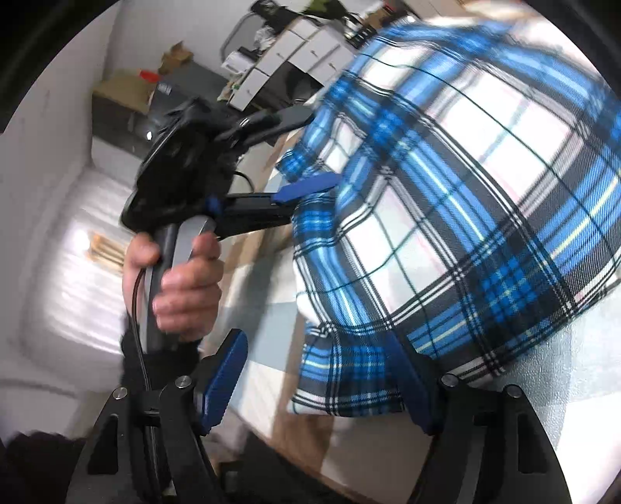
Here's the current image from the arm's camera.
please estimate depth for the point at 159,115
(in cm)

Somewhere near 140.8 centimetres.

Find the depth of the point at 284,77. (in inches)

51.6 inches from the camera.

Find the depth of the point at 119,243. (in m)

The camera is 2.007 metres from the point at 119,243.

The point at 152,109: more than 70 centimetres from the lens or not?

Yep.

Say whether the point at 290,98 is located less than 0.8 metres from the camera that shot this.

Nope.

